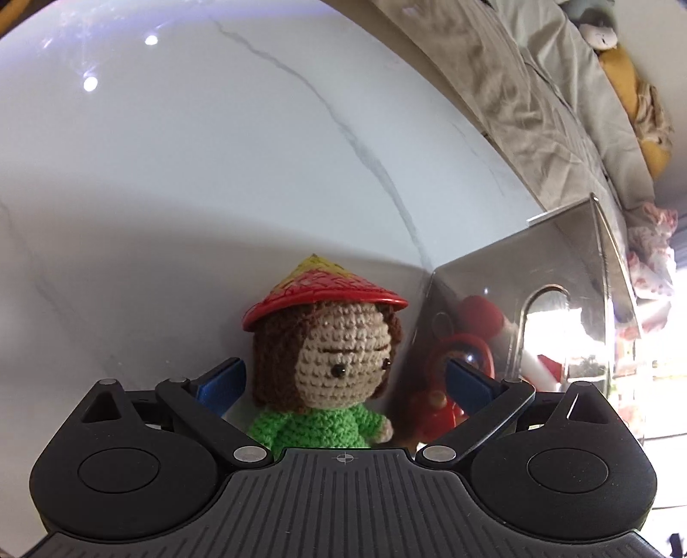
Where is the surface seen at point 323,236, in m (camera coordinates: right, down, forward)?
(-0.013, -0.030, 0.204)

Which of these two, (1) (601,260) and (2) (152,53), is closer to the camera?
(1) (601,260)

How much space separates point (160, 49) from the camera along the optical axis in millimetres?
162

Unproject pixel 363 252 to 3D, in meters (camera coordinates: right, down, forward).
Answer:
(0.013, -0.021, 0.220)

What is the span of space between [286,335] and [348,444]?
62mm

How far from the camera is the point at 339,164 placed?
0.227 m

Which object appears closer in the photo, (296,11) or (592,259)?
(592,259)

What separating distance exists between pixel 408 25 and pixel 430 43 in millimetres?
65

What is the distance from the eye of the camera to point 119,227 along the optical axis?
5.35 inches

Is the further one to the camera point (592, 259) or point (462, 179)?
point (462, 179)

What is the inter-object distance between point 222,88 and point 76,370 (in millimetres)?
199

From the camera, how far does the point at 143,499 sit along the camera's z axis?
0.040 meters

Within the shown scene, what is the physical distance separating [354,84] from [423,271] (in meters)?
0.186

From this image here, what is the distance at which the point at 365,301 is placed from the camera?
13.1cm

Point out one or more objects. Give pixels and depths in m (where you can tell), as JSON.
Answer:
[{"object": "crocheted doll", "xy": [326, 365], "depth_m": 0.125}, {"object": "clear plastic bin", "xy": [558, 275]}]

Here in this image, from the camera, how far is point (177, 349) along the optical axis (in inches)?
5.58

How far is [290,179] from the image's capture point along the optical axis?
20.0 cm

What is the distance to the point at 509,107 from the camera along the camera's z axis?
636 mm
